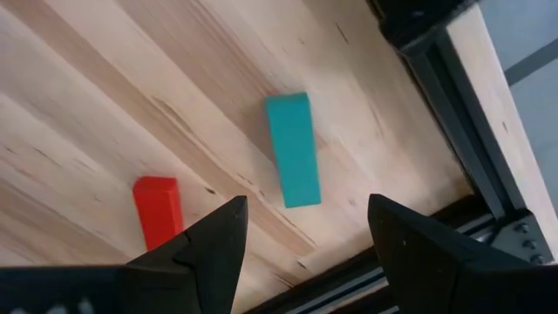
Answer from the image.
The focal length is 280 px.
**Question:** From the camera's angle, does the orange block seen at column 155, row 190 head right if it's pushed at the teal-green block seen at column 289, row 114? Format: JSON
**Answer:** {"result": "yes"}

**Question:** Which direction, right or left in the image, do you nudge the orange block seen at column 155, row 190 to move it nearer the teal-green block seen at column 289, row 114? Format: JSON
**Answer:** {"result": "right"}

